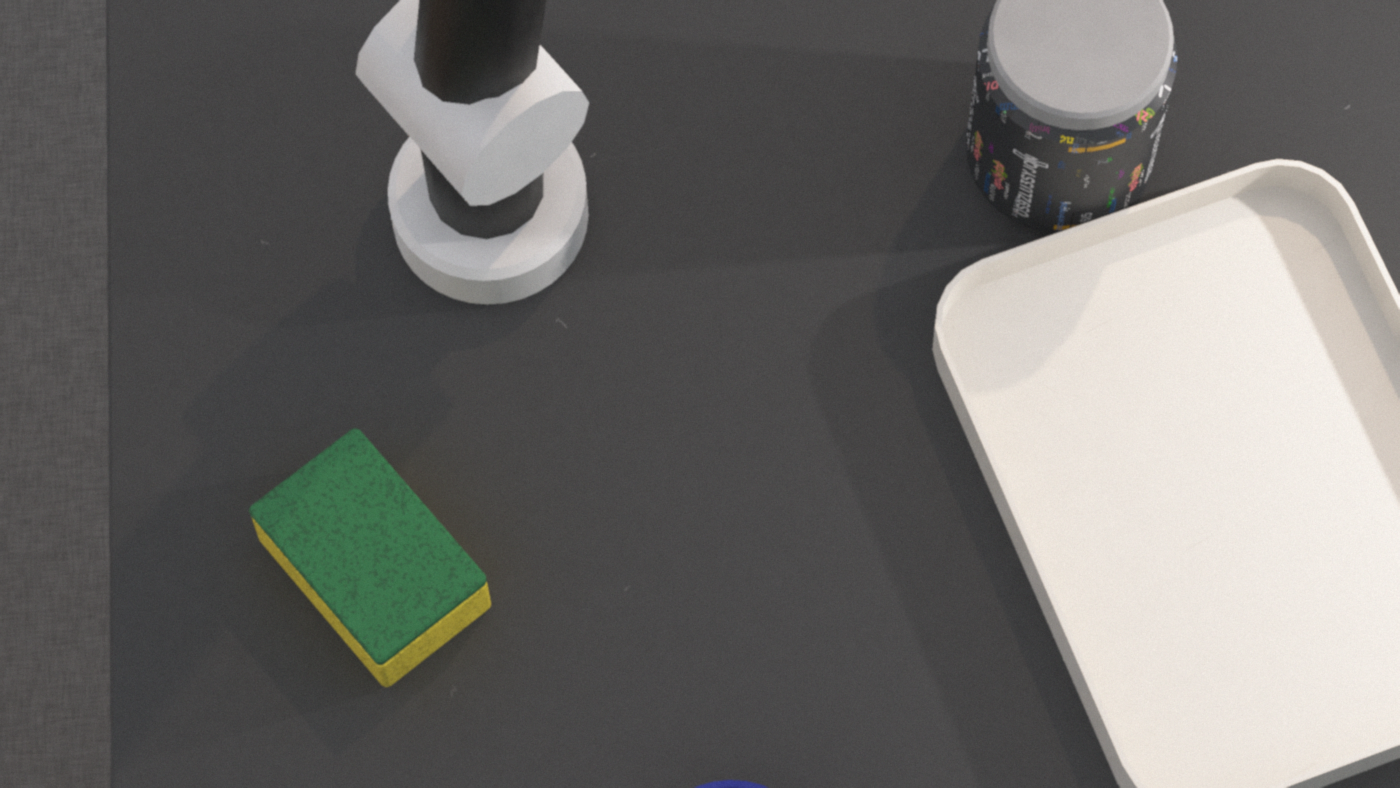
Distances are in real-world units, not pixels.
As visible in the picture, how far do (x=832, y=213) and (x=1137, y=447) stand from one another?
7.18 inches

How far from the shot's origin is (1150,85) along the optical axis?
5.311 feet

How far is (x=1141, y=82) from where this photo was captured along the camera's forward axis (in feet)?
5.313

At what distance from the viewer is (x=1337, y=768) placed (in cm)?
160.1

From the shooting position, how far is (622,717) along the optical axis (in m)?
1.638

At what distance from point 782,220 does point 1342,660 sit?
330 millimetres

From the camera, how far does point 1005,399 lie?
169.1 centimetres

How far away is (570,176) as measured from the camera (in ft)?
5.577

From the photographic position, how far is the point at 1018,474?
167.7cm

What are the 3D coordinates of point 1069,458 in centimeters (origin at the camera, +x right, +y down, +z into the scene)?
(16.9, 2.9, 167.9)

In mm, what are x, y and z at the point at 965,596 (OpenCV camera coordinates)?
(120, 91, 1658)

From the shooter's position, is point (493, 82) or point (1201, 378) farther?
point (1201, 378)

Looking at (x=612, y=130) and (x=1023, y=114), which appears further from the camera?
(x=612, y=130)

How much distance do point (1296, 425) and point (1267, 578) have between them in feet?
0.249

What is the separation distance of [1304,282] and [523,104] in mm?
392

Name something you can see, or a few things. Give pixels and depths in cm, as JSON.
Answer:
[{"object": "sponge", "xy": [371, 557], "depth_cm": 162.7}]

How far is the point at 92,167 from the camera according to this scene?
2.641 m

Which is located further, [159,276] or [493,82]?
[159,276]
